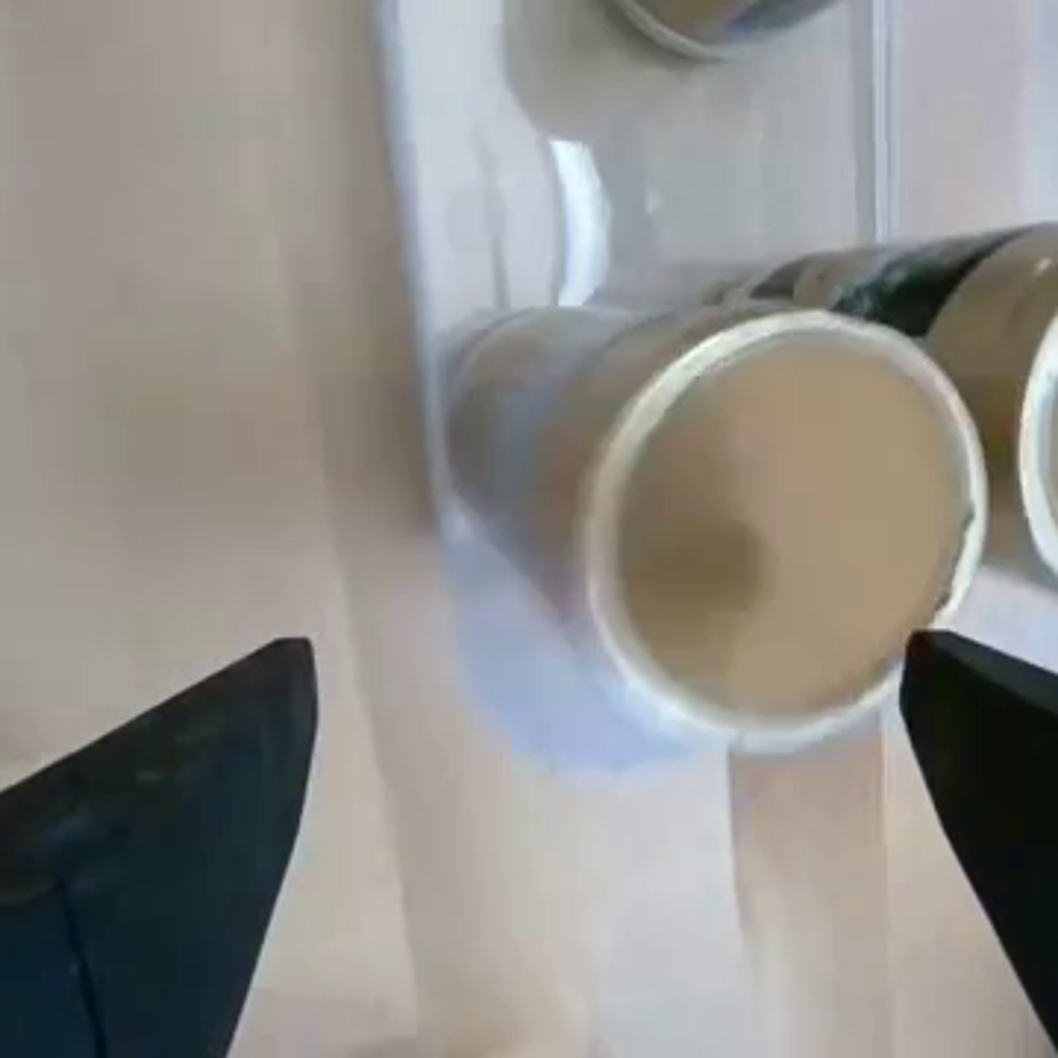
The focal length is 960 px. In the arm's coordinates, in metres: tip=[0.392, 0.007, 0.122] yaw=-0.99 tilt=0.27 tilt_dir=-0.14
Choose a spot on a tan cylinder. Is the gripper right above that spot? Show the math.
Tan cylinder: at (718, 456)
Spot straight below the gripper: (580, 671)
Offset right in the image: about 0.017 m
Offset up in the image: about 0.026 m
Image right, in the arm's axes = (cos(yaw), sin(yaw)) = (cos(-0.99), sin(-0.99)) = (0.549, -0.836)
Image up, in the arm's axes = (-sin(yaw), cos(yaw)) = (0.836, 0.549)
Move = offset right * image right + offset up * image up = 0.017 * (0.549, -0.836) + 0.026 * (0.836, 0.549) = (0.031, 0.000) m
Target = tip + move = (0.392, 0.007) + (0.031, 0.000) = (0.423, 0.007) m
Distance to move = sqrt(0.031^2 + 0.000^2) = 0.031 m
Lined up (within 0.02 m)? 0.031 >= 0.02, so no
